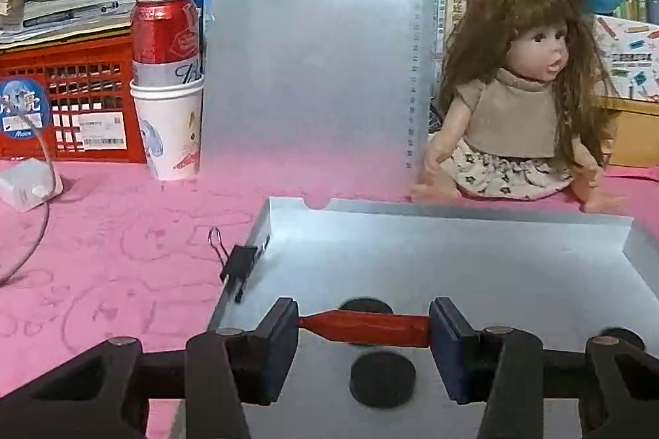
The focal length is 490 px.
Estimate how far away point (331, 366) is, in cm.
25.1
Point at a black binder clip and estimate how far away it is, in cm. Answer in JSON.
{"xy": [240, 267], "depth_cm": 27.6}
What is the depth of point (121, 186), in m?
0.446
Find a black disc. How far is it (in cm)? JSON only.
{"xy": [382, 379], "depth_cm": 23.2}
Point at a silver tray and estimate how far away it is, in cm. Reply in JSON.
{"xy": [533, 258], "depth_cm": 35.7}
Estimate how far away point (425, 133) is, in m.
0.464
